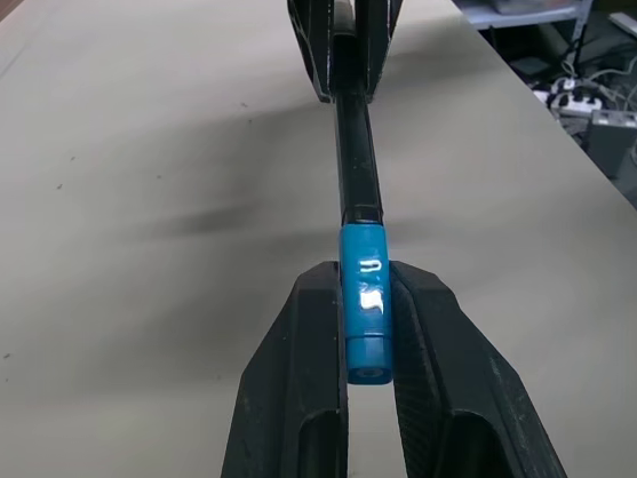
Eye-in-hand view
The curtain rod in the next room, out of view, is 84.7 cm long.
Query: Looking at this photo, is the surface at (241, 159) or the surface at (340, 475) farther from where the picture was taken?
Result: The farther one is the surface at (241, 159).
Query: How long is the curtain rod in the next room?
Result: 84.7 cm
Query: Can you see whether the cap at (365, 319) or the surface at (552, 469) is farther from the camera?
Result: The cap at (365, 319) lies farther out.
Query: Please tell me the depth of the surface at (329, 415) as seen from the camera. Use cm. Roughly is fine.
Result: Roughly 6 cm.
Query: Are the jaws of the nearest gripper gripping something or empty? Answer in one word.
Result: Gripping
Query: Please compute the straight-line distance between the cap at (365, 319) and the surface at (552, 469). Use cm. Roughly is fine.
Result: My estimate is 4 cm.
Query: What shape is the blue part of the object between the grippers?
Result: A slim cylinder
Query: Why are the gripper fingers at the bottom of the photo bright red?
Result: They aren't red; the gripper fingers at the bottom are black.
